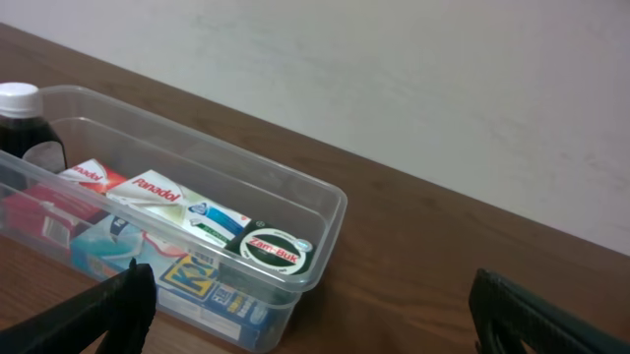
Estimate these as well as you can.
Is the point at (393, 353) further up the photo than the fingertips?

No.

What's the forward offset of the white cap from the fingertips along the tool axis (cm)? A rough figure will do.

20 cm along the approach axis.

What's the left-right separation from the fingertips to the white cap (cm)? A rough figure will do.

For the white cap: 25 cm to the left.

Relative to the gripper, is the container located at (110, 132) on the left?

yes

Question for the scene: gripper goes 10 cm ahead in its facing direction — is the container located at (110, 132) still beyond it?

yes

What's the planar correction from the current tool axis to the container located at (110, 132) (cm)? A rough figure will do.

Go 22 cm to the left and 3 cm down.

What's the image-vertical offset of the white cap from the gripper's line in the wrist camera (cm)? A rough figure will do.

2 cm up.

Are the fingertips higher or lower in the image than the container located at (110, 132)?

In the image, the fingertips appear lower than the container located at (110, 132).

